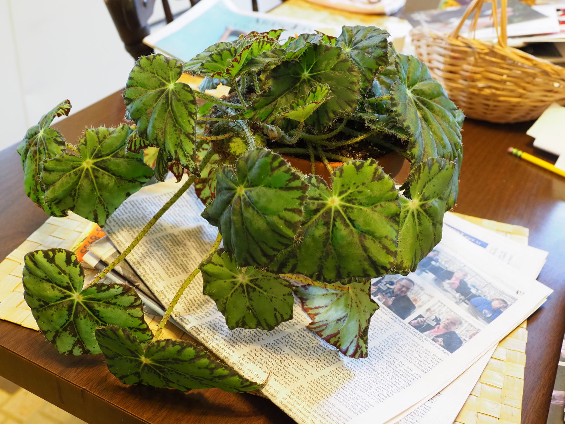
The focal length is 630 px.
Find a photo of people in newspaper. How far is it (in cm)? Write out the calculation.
Location: (464, 287)
Edge pixels: (422, 259), (503, 311)
Size in pixels = sqrt((503 - 422)^2 + (311 - 259)^2) = 96 px
Physical size ≈ 8.9 cm
Depth = focal length * physical size / size in pixels = 630 * 8.9 / 96 = 58.4 cm
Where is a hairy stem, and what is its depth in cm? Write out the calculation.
Location: (145, 229)
Edge pixels: (92, 283), (194, 176)
Size in pixels = sqrt((194 - 92)^2 + (283 - 176)^2) = 148 px
Physical size ≈ 11.8 cm
Depth = focal length * physical size / size in pixels = 630 * 11.8 / 148 = 50.2 cm
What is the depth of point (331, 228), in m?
0.412
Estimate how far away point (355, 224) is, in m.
0.412
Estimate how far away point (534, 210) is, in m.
0.685
